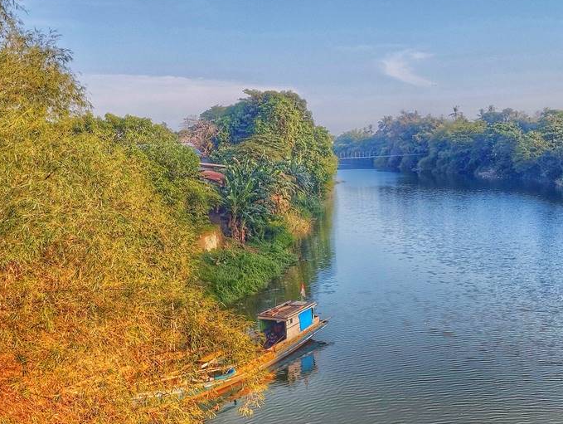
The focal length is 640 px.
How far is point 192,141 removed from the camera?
6750 cm

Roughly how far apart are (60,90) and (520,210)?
47092 millimetres

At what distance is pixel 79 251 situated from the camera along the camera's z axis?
1139 centimetres

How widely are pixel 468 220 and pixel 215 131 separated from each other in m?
30.3

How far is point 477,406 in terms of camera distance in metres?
17.7

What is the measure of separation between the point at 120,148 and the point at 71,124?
344 cm

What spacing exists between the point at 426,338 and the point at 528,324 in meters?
4.34

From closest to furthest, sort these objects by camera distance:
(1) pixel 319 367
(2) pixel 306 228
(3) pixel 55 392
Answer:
(3) pixel 55 392 → (1) pixel 319 367 → (2) pixel 306 228

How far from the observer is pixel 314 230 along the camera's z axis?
50.1m

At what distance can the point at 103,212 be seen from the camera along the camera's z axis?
12401 mm

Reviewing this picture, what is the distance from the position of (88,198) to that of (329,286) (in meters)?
21.2

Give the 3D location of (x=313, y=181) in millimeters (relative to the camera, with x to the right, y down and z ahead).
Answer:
(3001, -2887, 60873)

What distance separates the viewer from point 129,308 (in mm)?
12090

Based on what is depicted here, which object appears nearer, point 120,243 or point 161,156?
point 120,243

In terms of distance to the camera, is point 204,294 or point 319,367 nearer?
point 319,367

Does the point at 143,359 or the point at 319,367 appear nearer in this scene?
the point at 143,359

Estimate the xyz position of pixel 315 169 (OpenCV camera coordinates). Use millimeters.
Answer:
(3291, -4052, 61930)

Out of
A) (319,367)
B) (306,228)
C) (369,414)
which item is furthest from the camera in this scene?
(306,228)

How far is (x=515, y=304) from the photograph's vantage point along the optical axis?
27.1 metres

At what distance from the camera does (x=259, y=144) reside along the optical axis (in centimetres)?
4911

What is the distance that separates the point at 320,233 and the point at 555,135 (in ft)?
146

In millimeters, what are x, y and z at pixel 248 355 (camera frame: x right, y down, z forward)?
(-974, 4215, 18633)

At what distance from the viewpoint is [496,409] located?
57.2 feet
